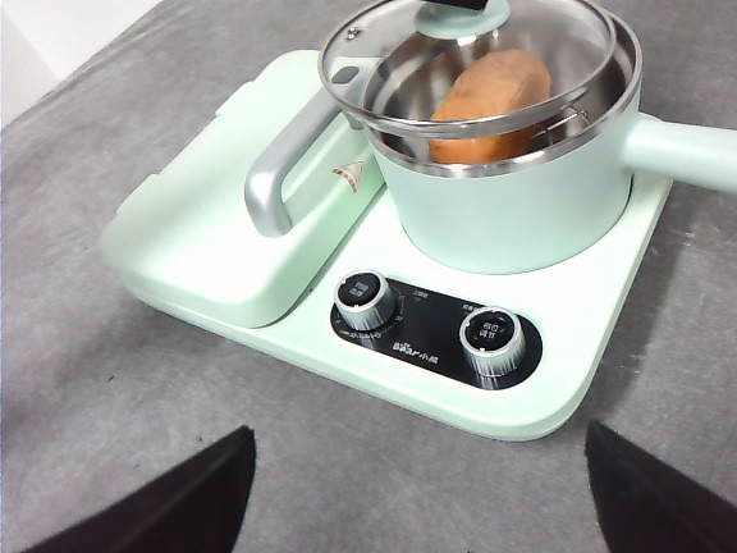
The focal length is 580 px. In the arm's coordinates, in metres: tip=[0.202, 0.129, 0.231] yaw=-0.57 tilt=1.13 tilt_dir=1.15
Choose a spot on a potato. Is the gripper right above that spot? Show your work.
Potato: pixel (490, 99)
Where the gripper would land: below the image
Error right in the image ≈ 0.021 m
Error up in the image ≈ 0.237 m
Image right, in the arm's axes = (cos(yaw), sin(yaw)) = (cos(-0.57), sin(-0.57)) = (0.842, -0.540)
Image up, in the arm's axes = (-sin(yaw), cos(yaw)) = (0.540, 0.842)
Move = error right × image right + error up × image up = 0.021 × (0.842, -0.540) + 0.237 × (0.540, 0.842) = (0.146, 0.188) m
Goal = tip + move = (0.202, 0.129) + (0.146, 0.188) = (0.348, 0.317) m
Distance to move = √(0.146² + 0.188²) = 0.238 m
Lined up (within 0.02 m)? 0.238 ≥ 0.02, so no
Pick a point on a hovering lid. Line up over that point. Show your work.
Hovering lid: pixel (466, 60)
Where the gripper would land: below the image
Error right in the image ≈ 0.011 m
Error up in the image ≈ 0.274 m
Image right, in the arm's axes = (cos(yaw), sin(yaw)) = (cos(-0.57), sin(-0.57)) = (0.842, -0.540)
Image up, in the arm's axes = (-sin(yaw), cos(yaw)) = (0.540, 0.842)
Move = error right × image right + error up × image up = 0.011 × (0.842, -0.540) + 0.274 × (0.540, 0.842) = (0.157, 0.225) m
Goal = tip + move = (0.202, 0.129) + (0.157, 0.225) = (0.359, 0.354) m
Distance to move = √(0.157² + 0.225²) = 0.274 m
Lined up before moving (within 0.02 m)? 0.274 ≥ 0.02, so no
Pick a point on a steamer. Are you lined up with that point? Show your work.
Steamer: pixel (512, 191)
Where the gripper would land: below the image
Error right in the image ≈ 0.024 m
Error up in the image ≈ 0.182 m
Image right, in the arm's axes = (cos(yaw), sin(yaw)) = (cos(-0.57), sin(-0.57)) = (0.842, -0.540)
Image up, in the arm's axes = (-sin(yaw), cos(yaw)) = (0.540, 0.842)
Move = error right × image right + error up × image up = 0.024 × (0.842, -0.540) + 0.182 × (0.540, 0.842) = (0.118, 0.140) m
Goal = tip + move = (0.202, 0.129) + (0.118, 0.140) = (0.320, 0.269) m
Distance to move = √(0.118² + 0.140²) = 0.183 m
Lined up (within 0.02 m)? 0.183 ≥ 0.02, so no
